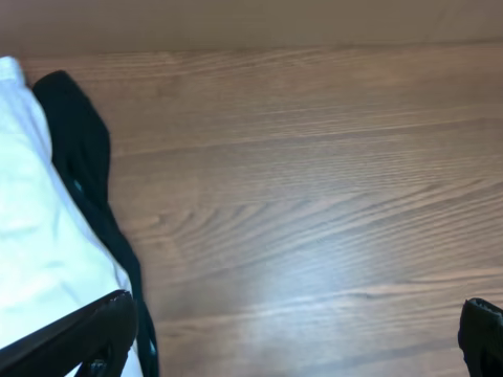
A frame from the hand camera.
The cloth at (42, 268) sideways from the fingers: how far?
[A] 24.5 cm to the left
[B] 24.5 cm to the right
A
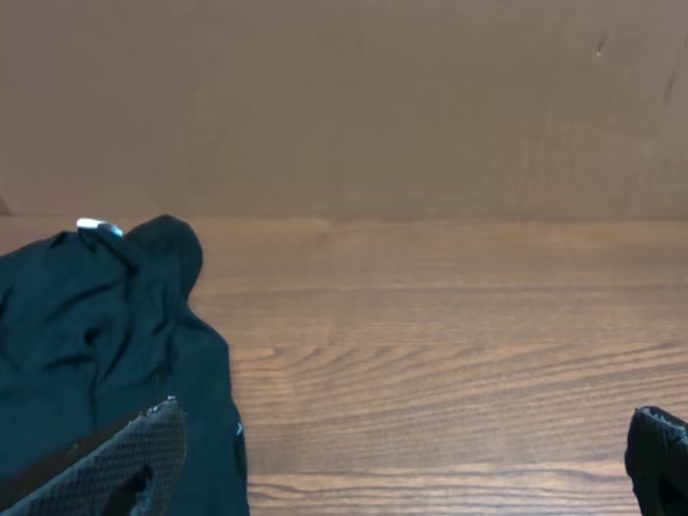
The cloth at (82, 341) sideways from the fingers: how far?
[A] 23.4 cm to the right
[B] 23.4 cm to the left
B
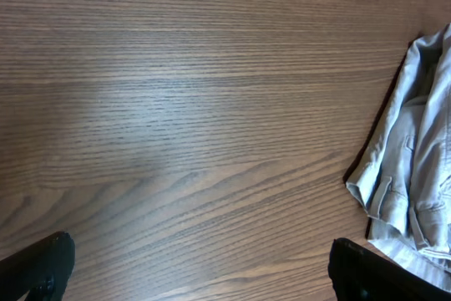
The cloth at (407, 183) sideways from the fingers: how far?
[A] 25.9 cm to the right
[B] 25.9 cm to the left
A
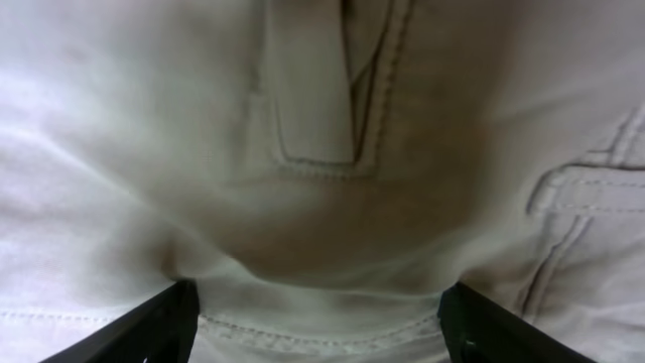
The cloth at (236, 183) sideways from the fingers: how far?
2.0 cm to the left
